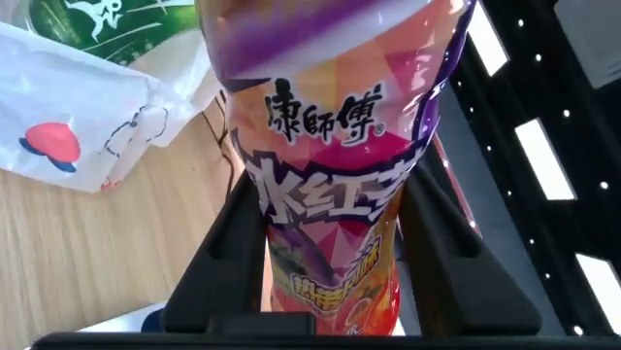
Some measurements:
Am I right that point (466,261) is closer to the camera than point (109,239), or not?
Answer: Yes.
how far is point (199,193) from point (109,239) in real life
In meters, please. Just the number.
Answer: 0.165
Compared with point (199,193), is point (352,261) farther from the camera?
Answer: No.
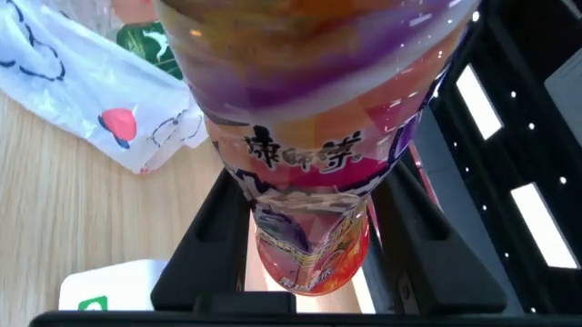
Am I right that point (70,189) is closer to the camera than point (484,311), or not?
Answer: No.
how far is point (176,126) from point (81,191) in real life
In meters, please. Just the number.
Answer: 0.092
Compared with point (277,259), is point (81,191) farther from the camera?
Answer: Yes.
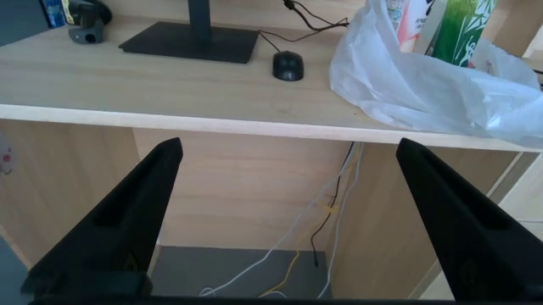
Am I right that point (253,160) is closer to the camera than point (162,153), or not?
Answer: No.
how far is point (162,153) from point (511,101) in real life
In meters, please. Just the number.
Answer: 0.300
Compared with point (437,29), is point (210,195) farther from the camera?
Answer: Yes.
